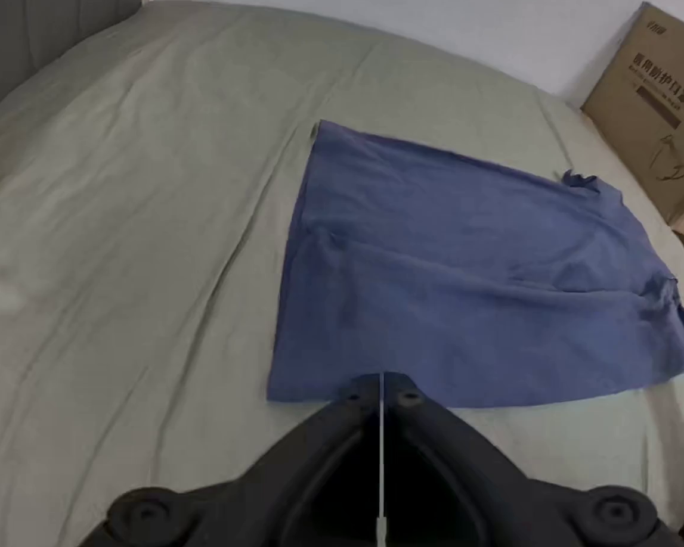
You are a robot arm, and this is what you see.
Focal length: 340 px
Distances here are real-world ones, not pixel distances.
A straight line from the point at x=386, y=78 to the point at x=142, y=127 would be 17.5 inches long.
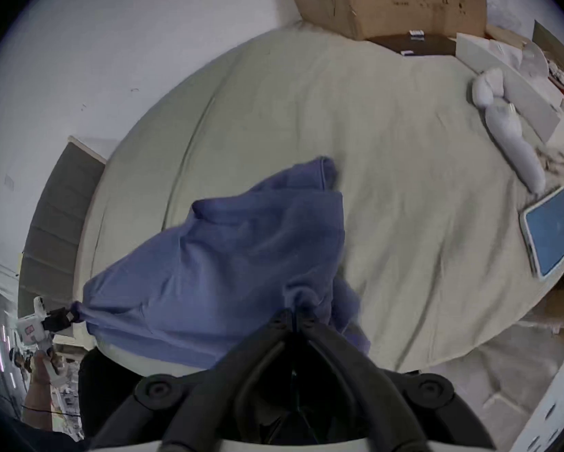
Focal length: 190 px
A straight line from the point at x=324, y=78 to the point at x=284, y=113 would be 4.4 inches long.
